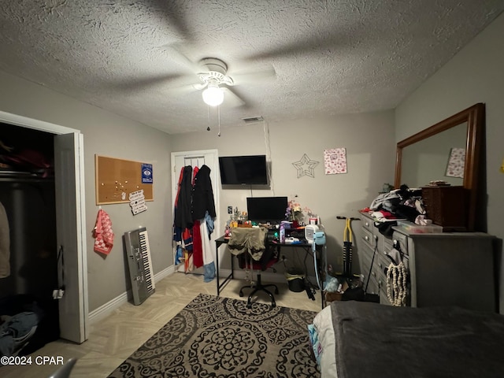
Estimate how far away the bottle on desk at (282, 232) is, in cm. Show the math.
Endpoints: (282, 221), (282, 243)
True size ≈ 26.4 cm
Size in pixels = 243 - 221 = 22 px
Focal length ≈ 190 px
Depth = focal length × true size / size in pixels = 190 × 26.4 / 22 = 228.0 cm
